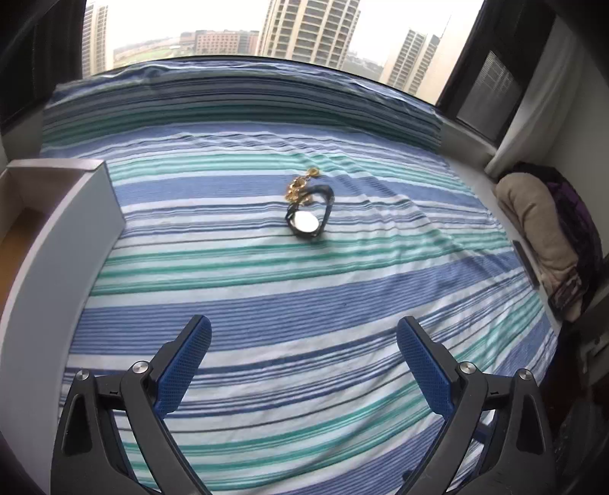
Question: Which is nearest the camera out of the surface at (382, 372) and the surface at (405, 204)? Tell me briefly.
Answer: The surface at (382, 372), I think.

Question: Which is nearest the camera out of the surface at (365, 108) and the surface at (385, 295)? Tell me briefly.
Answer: The surface at (385, 295), I think.

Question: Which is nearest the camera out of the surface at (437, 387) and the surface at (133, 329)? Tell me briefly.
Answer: The surface at (437, 387), I think.

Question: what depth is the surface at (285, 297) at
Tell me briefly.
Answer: 24.7 cm from the camera.

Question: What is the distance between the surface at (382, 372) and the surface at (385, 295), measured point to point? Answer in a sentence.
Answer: I'd say 9.8 cm.

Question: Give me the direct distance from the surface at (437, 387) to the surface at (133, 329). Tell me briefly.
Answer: Around 24.9 cm.

